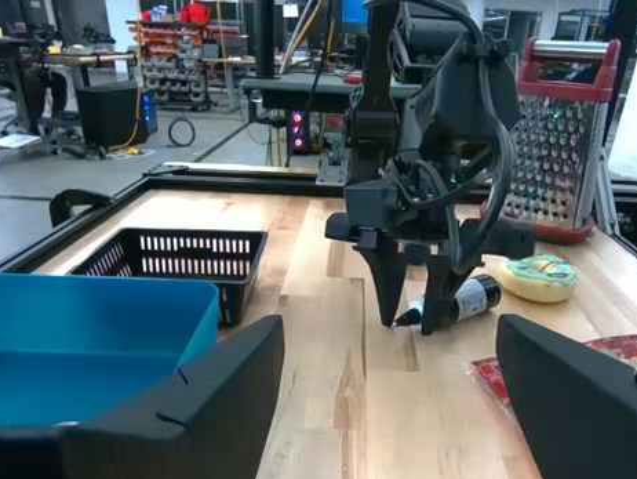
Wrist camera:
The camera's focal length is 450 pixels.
> If the end effector travels 10 centimetres straight along where it's pointed, does it stop short of the bottle at (479,294)?
Yes
> Can you tell me the distance from the gripper's fingers to the black basket at (193,254)? Report lengths in cm.
40.2
> Align with the bottle at (479,294): left or right?
right
